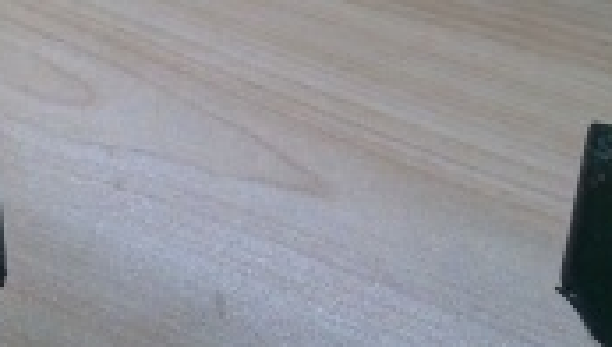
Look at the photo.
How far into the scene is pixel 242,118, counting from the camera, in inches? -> 5.9 in.
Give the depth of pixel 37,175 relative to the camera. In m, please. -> 0.138 m.
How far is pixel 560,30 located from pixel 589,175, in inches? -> 3.4 in.
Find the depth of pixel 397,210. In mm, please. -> 140 mm.
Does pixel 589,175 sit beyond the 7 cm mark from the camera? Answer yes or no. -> Yes.
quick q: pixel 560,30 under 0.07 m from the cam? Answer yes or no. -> No.
